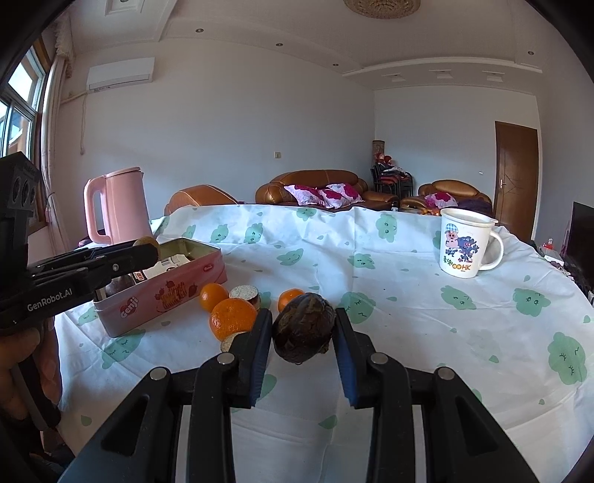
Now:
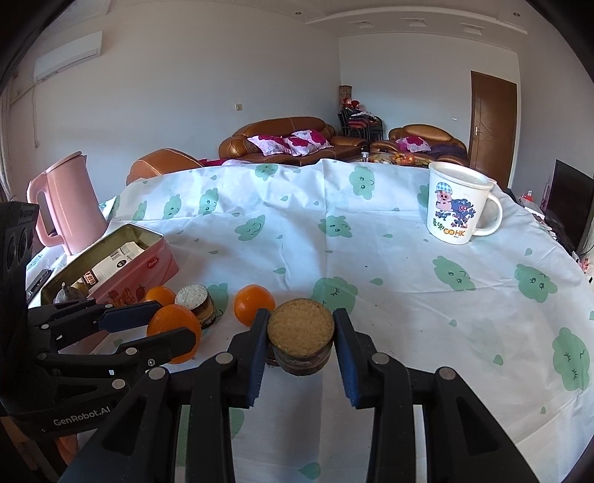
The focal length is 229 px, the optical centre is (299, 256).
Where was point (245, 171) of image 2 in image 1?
[288, 212]
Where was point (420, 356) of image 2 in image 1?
[424, 352]
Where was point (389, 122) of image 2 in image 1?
[419, 178]
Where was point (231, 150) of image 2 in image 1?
[267, 196]
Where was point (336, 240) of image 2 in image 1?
[362, 270]
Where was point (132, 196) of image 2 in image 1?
[181, 218]
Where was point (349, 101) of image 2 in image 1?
[382, 156]
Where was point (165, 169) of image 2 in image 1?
[206, 204]
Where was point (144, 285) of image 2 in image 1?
[198, 284]
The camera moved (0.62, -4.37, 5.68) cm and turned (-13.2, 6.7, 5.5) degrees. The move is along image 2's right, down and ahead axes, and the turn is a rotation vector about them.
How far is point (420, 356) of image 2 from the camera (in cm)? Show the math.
Same point in image 1: (424, 352)
Lens distortion: too large to triangulate
Depth by eye ≈ 14.6 cm
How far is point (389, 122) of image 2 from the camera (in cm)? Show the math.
Same point in image 1: (419, 178)
Lens distortion: too large to triangulate
Depth by eye ≈ 346.9 cm
